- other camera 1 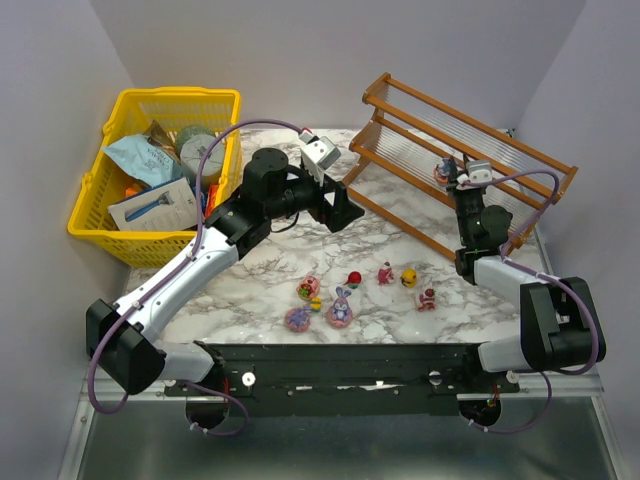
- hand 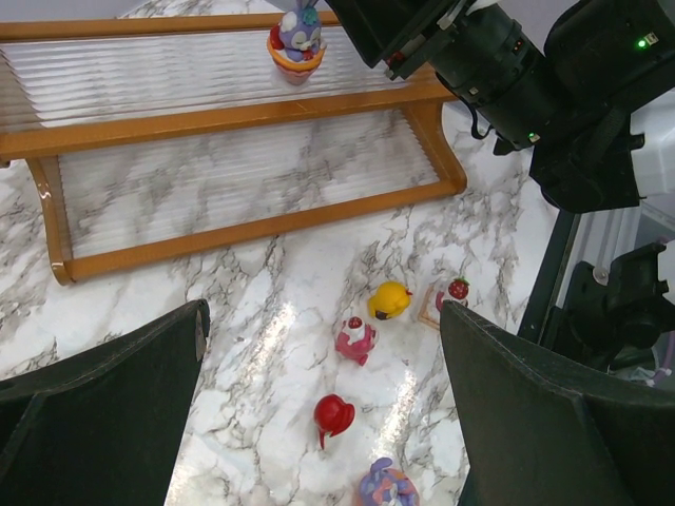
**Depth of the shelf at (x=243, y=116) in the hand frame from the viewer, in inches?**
approximately 14.4 inches

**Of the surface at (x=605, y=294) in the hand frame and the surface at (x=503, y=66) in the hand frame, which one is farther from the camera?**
the surface at (x=605, y=294) in the hand frame

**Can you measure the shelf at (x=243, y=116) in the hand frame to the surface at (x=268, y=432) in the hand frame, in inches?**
approximately 11.8 inches

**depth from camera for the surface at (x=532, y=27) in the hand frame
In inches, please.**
approximately 22.3 inches

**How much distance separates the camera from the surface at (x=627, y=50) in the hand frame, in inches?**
approximately 9.7 inches

